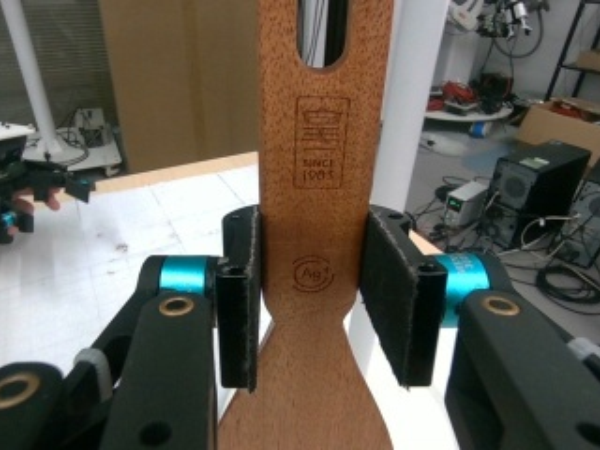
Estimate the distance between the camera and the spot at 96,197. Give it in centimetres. about 67.6 cm
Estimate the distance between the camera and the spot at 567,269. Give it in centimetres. about 161.5 cm
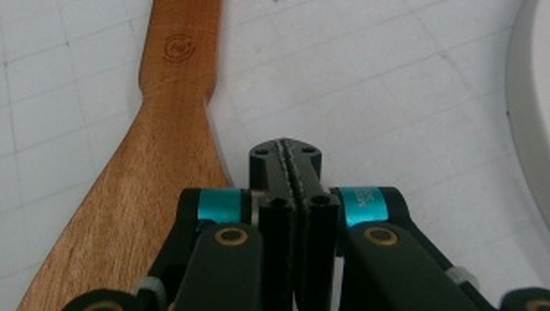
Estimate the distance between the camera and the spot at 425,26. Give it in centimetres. about 13.8 cm
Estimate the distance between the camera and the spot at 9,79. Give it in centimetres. about 13.2 cm
